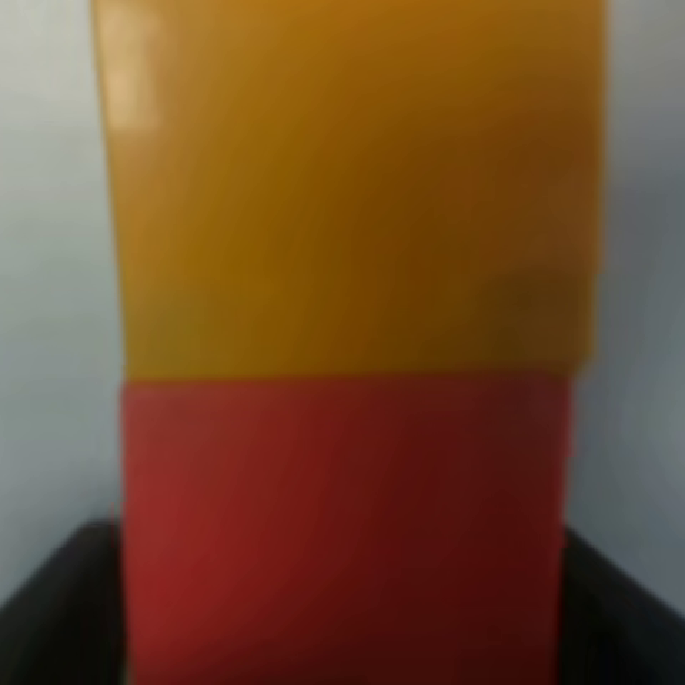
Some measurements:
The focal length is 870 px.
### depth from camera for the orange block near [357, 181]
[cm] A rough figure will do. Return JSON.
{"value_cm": 9}

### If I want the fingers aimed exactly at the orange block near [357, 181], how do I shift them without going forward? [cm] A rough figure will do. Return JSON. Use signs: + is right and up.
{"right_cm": 1, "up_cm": 6}

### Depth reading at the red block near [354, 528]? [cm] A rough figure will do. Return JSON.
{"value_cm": 9}

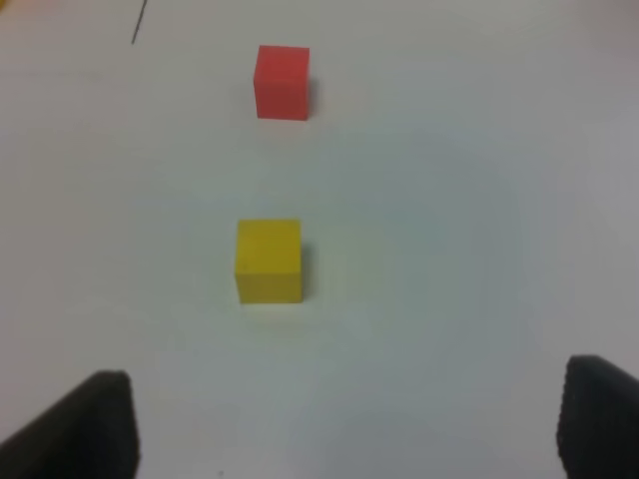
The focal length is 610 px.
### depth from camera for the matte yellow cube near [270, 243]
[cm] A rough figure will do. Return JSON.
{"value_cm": 36}

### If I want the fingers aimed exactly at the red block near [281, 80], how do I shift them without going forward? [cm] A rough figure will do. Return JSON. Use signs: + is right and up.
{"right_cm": -2, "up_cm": 1}

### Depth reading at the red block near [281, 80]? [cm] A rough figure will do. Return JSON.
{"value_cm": 45}

